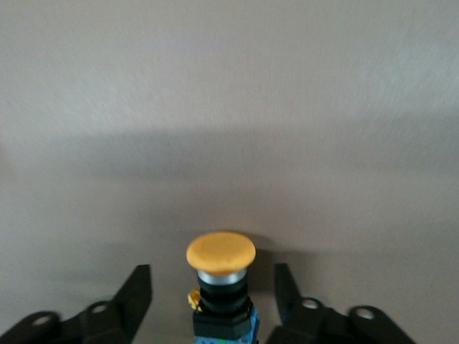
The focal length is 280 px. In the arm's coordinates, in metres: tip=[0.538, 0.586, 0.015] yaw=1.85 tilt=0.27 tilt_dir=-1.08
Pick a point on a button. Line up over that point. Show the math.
Button: at (220, 253)
Going straight down, the gripper lands at: (212, 274)
Gap right in the image ≈ 0.007 m
Gap up in the image ≈ 0.017 m
Image right, in the arm's axes = (cos(yaw), sin(yaw)) = (cos(1.85), sin(1.85)) = (-0.276, 0.961)
Image up, in the arm's axes = (-sin(yaw), cos(yaw)) = (-0.961, -0.276)
Move = gap right × image right + gap up × image up = 0.007 × (-0.276, 0.961) + 0.017 × (-0.961, -0.276) = (-0.018, 0.002) m
Goal = tip + move = (0.538, 0.586) + (-0.018, 0.002) = (0.520, 0.588) m
Length of the move = √((-0.018)² + 0.002²) = 0.018 m
Lined up before moving (within 0.02 m)? 0.018 < 0.02, so yes
